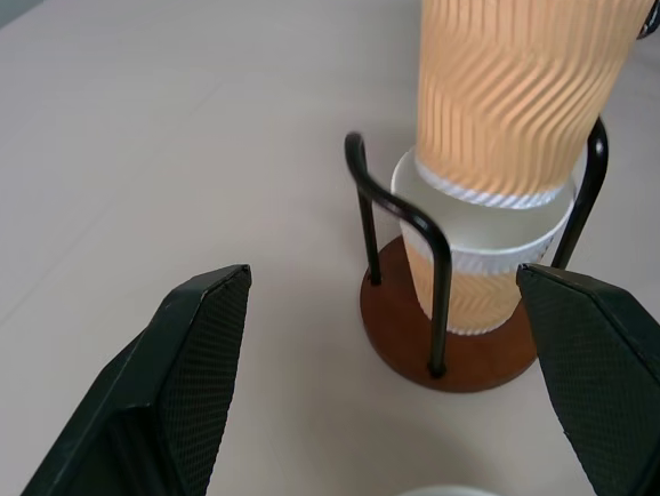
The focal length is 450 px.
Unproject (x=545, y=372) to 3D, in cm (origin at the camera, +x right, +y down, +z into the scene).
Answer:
(4.5, 2.6, 9.2)

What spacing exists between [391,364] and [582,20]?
0.174 metres

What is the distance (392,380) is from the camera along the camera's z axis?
23.3cm

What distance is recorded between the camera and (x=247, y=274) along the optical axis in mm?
104

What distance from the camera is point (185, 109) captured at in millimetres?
396

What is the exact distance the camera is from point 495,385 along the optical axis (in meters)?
0.222

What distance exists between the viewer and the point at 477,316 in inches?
8.41

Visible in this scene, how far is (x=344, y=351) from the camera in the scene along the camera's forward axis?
0.244 metres

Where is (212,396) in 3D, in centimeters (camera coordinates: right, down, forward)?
(-2.0, 2.6, 7.9)

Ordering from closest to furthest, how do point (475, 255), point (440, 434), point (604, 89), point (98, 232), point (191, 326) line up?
point (191, 326), point (604, 89), point (475, 255), point (440, 434), point (98, 232)

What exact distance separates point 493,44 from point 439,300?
9.3 cm

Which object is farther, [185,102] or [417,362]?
[185,102]

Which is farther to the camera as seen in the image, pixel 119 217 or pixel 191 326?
pixel 119 217

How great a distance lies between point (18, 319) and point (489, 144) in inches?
11.88

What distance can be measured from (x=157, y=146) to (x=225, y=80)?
0.093 m

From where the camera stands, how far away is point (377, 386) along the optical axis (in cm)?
23.2

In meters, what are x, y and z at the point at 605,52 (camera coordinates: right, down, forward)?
(0.074, -0.053, 0.117)

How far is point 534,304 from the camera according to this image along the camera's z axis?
0.321 feet

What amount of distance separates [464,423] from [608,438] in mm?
157

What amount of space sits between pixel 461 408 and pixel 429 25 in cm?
17.4

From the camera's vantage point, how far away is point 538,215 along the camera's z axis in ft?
0.538

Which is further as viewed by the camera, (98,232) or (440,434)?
(98,232)

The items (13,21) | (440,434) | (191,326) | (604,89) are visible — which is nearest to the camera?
(191,326)
